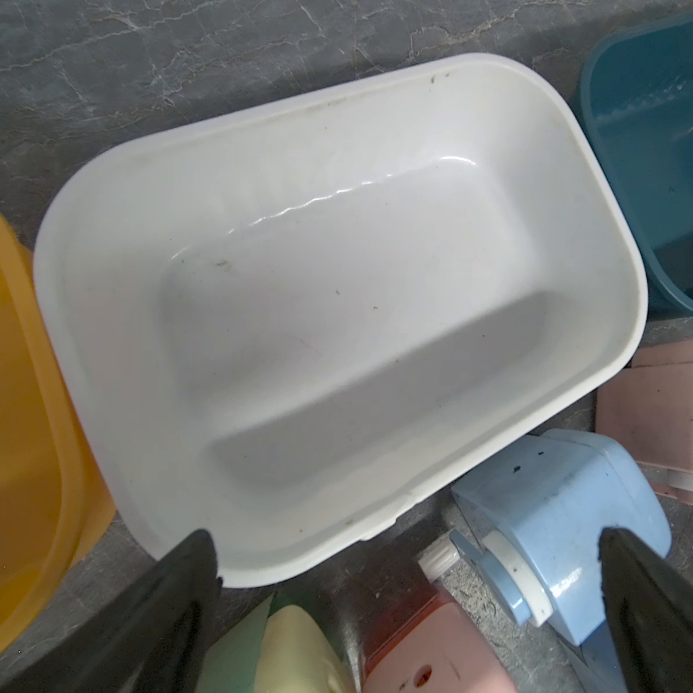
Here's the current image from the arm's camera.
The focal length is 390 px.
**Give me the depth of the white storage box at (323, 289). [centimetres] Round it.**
22 cm

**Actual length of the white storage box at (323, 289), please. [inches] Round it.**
10 in

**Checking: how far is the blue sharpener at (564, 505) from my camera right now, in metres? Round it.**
0.15 m

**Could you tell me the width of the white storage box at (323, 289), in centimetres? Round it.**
16 cm

